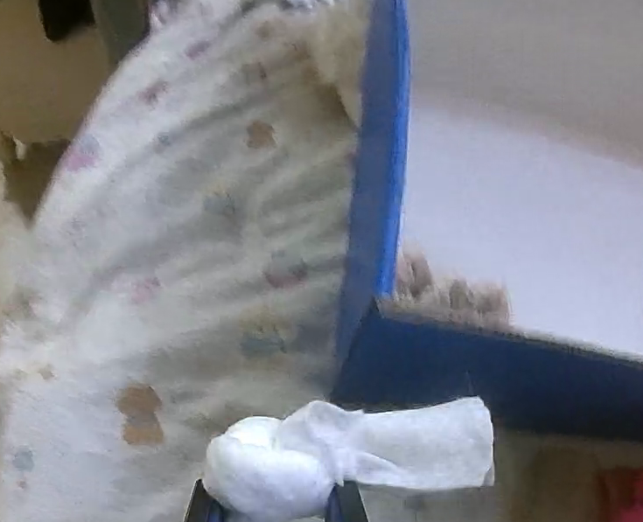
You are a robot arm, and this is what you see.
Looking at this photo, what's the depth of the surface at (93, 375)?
Roughly 22.4 centimeters.
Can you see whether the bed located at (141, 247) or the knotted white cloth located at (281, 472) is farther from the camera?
The bed.
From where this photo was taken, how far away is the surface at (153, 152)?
Roughly 31.0 centimeters.
